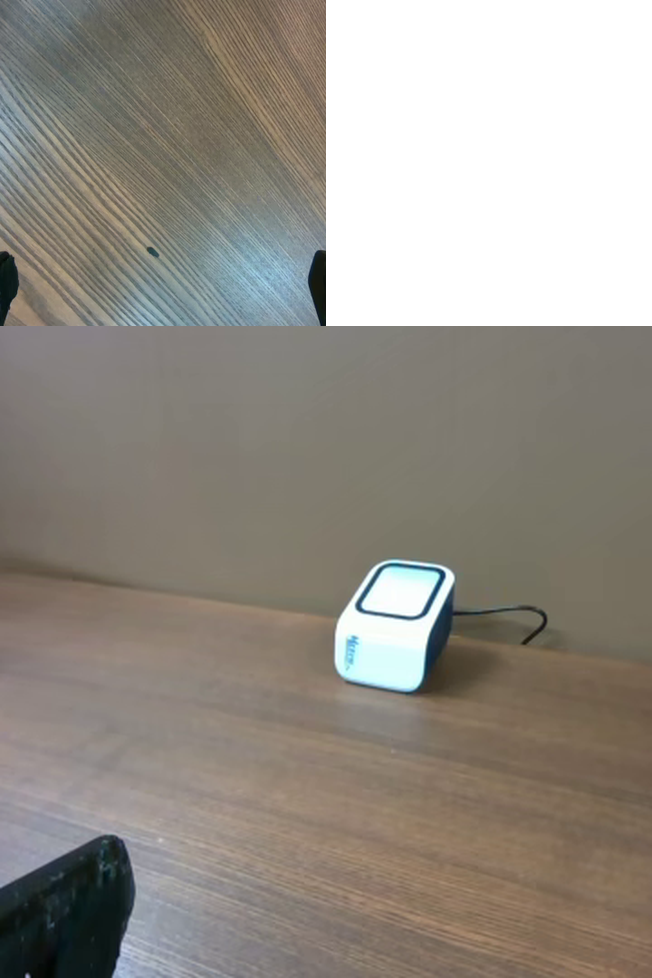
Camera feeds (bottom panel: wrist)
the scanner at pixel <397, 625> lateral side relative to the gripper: left
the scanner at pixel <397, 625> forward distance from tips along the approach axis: 42 centimeters
